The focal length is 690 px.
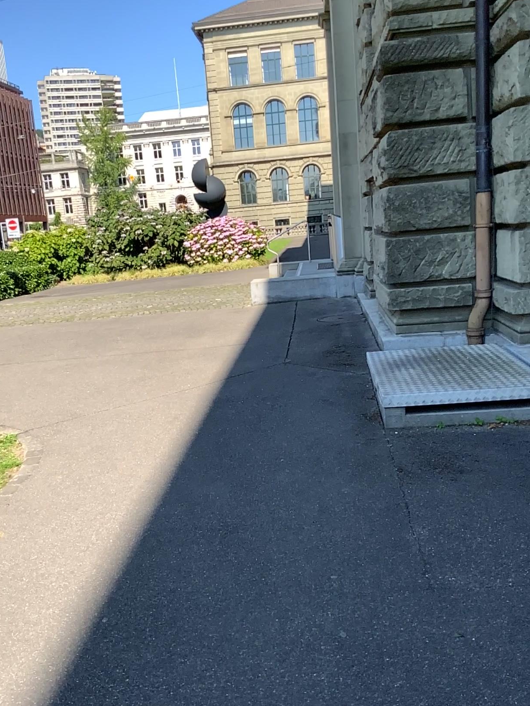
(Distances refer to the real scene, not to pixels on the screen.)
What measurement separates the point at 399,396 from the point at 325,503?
1.44m

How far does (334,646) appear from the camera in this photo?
2.44 m

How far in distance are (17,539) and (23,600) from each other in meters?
0.63

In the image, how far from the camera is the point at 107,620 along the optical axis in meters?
2.71

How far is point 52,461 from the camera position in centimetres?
457

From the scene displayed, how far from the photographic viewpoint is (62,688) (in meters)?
2.34

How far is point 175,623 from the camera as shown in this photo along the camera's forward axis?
2.65 meters

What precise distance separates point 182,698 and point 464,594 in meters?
1.15

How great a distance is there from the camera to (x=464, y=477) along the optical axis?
3770 mm

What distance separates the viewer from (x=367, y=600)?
8.87ft

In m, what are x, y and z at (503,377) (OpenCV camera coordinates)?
(1.69, 0.17, 4.95)

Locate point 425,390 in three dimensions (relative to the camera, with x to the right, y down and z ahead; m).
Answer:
(1.13, 0.26, 4.89)

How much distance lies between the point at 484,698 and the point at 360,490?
5.33 ft

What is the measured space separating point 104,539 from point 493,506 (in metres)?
1.92

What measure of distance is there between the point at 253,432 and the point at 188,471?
718 millimetres

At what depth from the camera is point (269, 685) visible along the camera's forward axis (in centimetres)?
227

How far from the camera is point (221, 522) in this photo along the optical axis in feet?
11.4

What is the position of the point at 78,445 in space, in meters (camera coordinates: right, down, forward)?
(-1.32, 0.65, 4.84)
